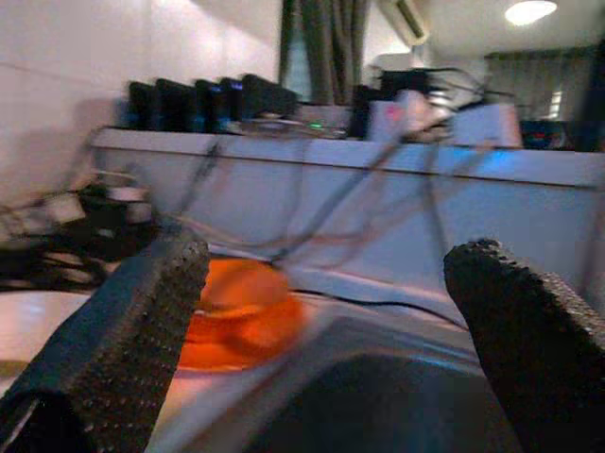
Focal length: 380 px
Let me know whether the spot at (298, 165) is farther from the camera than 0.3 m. Yep
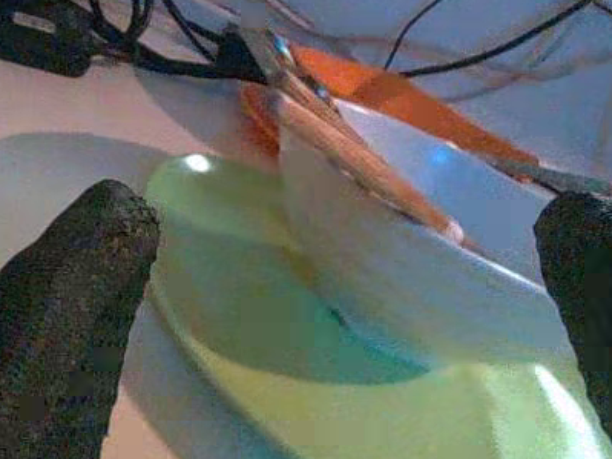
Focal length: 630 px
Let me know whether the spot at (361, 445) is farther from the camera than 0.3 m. Nope
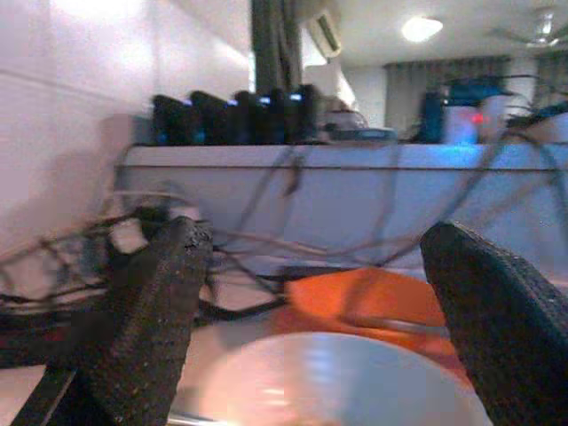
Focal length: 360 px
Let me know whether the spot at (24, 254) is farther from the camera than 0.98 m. Nope
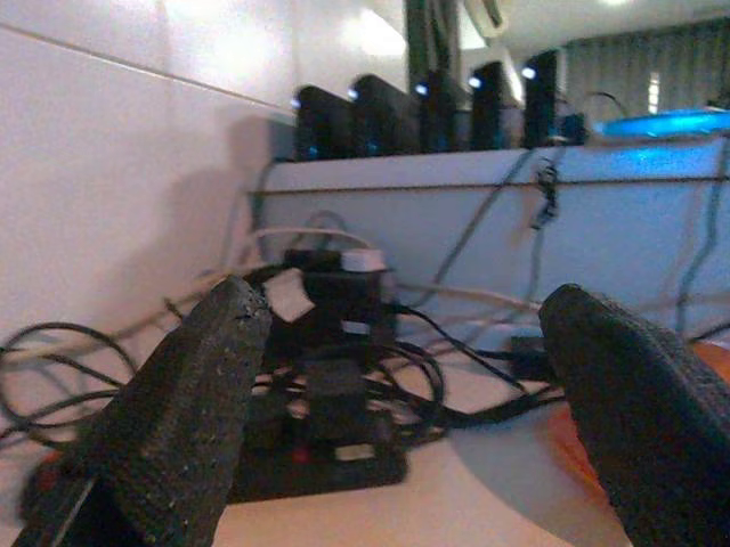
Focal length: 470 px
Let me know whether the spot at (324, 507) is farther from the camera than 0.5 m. Nope
